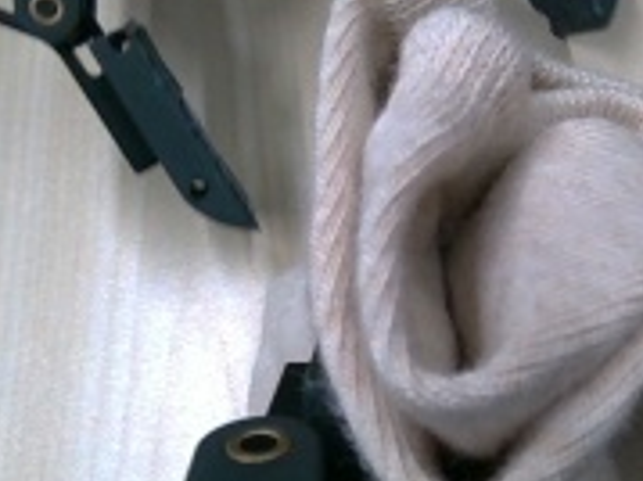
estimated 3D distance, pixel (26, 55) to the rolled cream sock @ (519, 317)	16 cm
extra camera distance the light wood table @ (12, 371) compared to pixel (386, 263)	9 cm
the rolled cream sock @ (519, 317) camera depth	7 cm
